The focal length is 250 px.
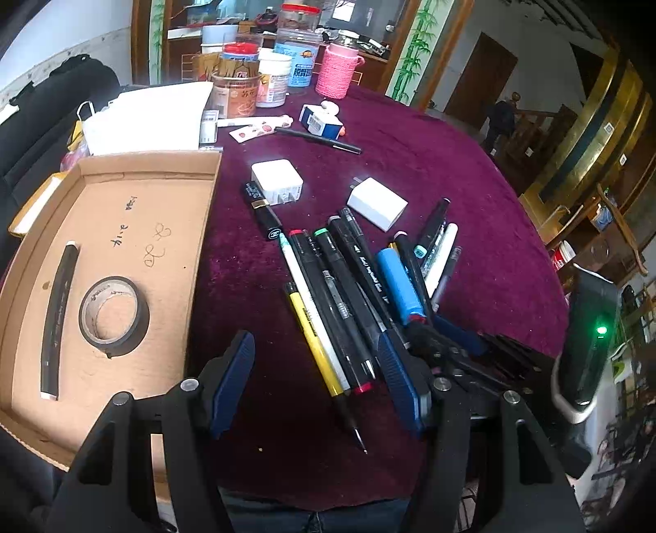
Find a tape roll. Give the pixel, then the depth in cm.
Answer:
[112, 315], 14.5 cm

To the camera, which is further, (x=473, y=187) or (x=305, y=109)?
(x=473, y=187)

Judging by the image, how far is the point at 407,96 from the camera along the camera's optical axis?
1153mm

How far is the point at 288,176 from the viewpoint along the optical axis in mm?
256

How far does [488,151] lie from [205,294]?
3.645m

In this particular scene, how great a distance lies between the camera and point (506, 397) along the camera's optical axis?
59 millimetres

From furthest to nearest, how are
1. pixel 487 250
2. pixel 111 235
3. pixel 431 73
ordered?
pixel 431 73 > pixel 487 250 > pixel 111 235

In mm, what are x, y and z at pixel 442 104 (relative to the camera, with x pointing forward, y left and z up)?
(3408, -2255, 2961)

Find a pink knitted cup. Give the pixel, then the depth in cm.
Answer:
(338,69), 43.9 cm

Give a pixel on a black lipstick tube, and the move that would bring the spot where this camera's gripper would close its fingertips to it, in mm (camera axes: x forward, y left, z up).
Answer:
[262,209], offset (98, 50, 91)

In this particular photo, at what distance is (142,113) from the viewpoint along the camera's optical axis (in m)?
0.234

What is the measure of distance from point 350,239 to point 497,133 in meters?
3.452

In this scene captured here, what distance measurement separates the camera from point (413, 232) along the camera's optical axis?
11.34 inches

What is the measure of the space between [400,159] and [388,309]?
31.2cm

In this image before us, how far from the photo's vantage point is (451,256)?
0.891 ft

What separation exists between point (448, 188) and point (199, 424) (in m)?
0.459

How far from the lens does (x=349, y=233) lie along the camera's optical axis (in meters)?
0.241

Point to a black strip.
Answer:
(59, 320)

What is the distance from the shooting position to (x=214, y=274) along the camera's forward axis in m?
0.199

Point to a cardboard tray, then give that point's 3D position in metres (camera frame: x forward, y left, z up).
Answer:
(122, 163), at (0.210, 0.224, 0.122)

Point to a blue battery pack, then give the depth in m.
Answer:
(399,282), 0.203 m

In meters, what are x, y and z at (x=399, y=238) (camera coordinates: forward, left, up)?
(0.245, -0.084, 0.031)
